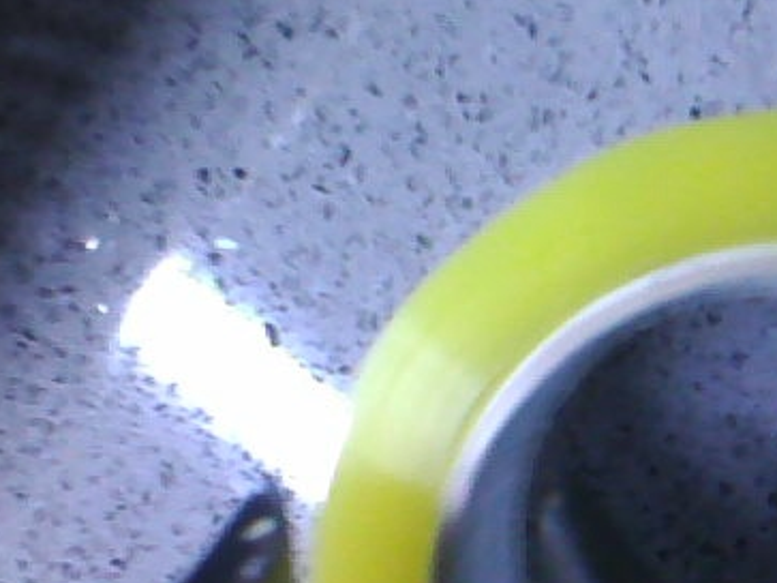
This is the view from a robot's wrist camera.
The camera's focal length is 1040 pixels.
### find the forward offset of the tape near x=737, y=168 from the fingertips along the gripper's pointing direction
About 22mm

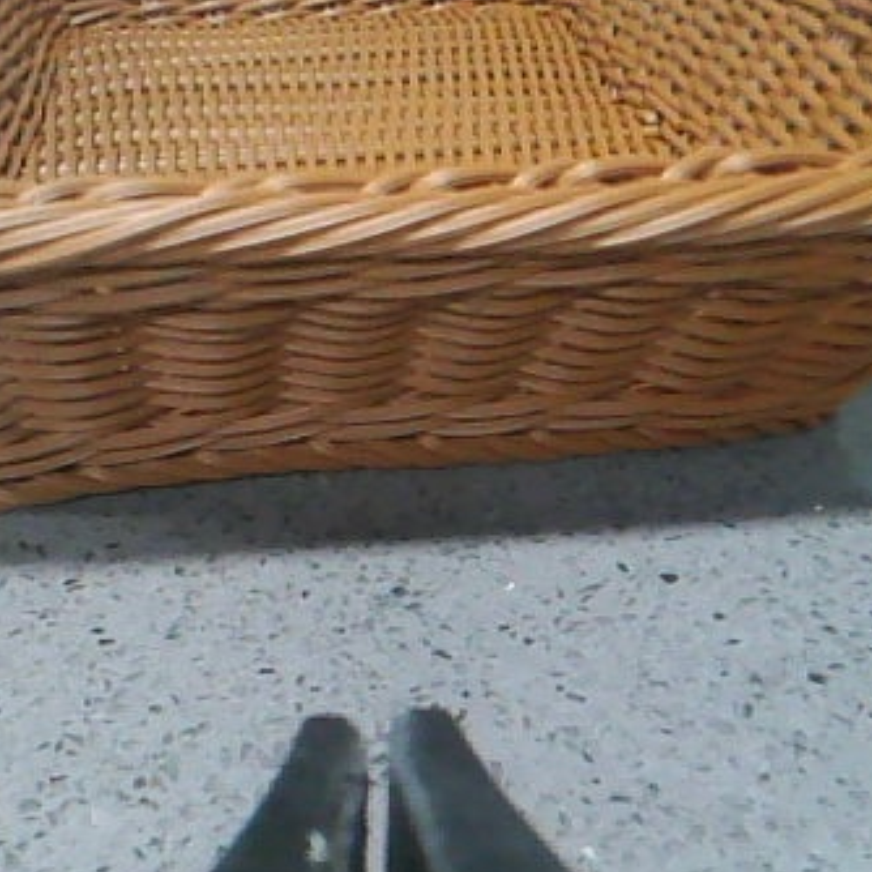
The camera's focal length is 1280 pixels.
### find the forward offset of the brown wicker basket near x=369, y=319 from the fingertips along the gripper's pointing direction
About 101mm

